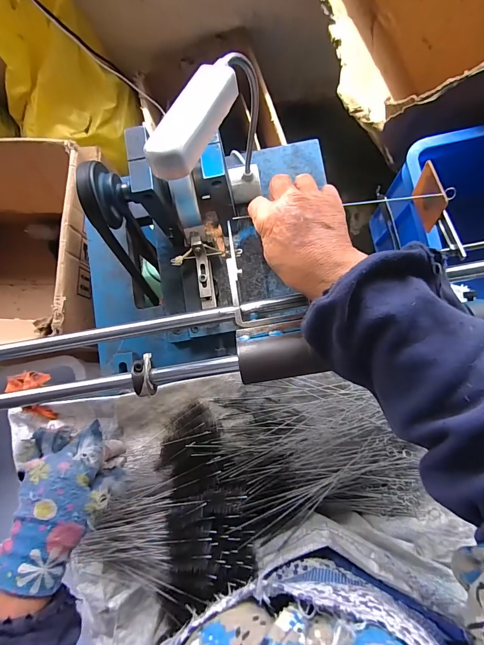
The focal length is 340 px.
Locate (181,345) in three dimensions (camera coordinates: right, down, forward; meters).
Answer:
(-0.076, 0.029, 0.427)

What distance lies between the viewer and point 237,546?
32.9cm

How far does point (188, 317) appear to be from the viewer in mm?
332

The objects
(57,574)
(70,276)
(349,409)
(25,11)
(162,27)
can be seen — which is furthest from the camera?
(162,27)

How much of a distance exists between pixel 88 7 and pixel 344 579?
3.805 feet

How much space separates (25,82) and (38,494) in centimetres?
99.1

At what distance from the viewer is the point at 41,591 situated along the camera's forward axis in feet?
0.877

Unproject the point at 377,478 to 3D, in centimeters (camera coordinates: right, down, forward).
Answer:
(14.9, 17.1, 37.2)

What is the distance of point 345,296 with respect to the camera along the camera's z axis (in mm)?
236

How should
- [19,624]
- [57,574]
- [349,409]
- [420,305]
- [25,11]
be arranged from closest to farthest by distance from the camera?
[420,305]
[19,624]
[57,574]
[349,409]
[25,11]

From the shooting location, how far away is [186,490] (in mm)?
348

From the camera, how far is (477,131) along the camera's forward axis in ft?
1.711

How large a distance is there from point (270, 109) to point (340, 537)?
0.880 meters

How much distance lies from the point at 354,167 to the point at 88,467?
109.7 centimetres

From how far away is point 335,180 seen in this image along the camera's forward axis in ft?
3.784

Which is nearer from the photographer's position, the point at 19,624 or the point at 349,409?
the point at 19,624

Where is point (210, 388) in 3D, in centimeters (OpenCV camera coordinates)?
(-3.8, 7.9, 40.9)

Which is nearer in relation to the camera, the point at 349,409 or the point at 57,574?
the point at 57,574

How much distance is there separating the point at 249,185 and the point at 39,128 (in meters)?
0.799

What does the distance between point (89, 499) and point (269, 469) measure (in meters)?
0.177

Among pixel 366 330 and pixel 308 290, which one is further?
pixel 308 290

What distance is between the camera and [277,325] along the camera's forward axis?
1.000 ft

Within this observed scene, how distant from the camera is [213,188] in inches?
12.12
